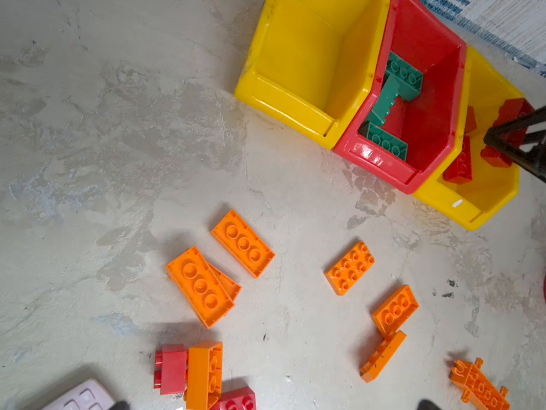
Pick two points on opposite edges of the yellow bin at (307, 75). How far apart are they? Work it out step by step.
Real size ≈ 12.3 cm
Opposite edges: (253, 39), (373, 79)
Size in the image = √((373 − 253)² + (79 − 39)²) = 126 px
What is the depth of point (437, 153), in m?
0.333
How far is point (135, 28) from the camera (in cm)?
28.4
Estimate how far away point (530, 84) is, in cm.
55.3
